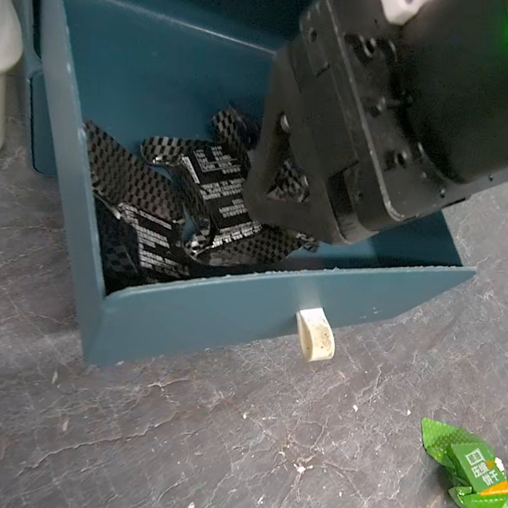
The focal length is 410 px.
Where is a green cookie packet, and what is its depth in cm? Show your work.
Pixel: (482, 492)
Endpoints: (456, 503), (506, 476)
Size in pixels = √((506 − 456)² + (503 − 476)²) = 57 px
Real size ≈ 4.2 cm
Distance from the camera = focal length × real size ÷ size in pixels = 410 × 4.2 ÷ 57 = 30.2 cm
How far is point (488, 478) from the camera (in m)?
0.30
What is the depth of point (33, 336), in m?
0.22
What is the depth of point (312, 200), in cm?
15.6
